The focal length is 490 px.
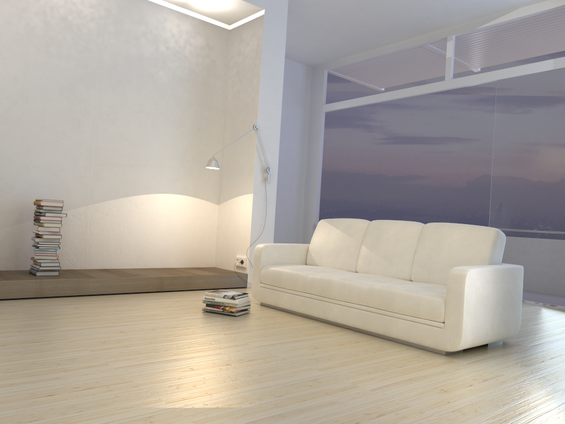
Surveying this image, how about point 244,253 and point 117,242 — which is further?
point 244,253

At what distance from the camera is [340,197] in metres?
11.8

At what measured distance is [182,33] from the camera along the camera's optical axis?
19.0 ft

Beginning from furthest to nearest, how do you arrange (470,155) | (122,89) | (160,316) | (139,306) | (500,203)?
(470,155), (500,203), (122,89), (139,306), (160,316)

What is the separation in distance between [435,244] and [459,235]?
21 cm

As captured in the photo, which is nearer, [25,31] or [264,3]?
[25,31]

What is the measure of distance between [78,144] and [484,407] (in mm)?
4434

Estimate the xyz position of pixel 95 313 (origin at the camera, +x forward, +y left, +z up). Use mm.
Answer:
(3717, 1423, -773)

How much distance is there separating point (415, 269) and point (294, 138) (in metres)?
5.05

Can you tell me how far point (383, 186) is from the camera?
11.7 m

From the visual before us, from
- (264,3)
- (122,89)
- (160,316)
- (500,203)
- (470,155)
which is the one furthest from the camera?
(470,155)

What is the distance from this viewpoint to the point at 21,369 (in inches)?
92.4

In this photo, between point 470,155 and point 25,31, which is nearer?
point 25,31

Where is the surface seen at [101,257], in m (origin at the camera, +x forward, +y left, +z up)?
(5.24, 1.94, -0.49)

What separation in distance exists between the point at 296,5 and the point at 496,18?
2.56 m

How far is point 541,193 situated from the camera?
5721 mm

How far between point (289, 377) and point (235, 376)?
27 cm

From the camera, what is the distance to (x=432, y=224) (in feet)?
13.1

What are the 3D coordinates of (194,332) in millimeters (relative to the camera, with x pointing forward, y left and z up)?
(3312, 596, -816)

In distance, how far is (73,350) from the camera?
2712 millimetres

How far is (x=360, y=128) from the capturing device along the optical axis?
1179cm

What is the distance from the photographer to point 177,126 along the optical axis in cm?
578

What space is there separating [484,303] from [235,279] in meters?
2.99
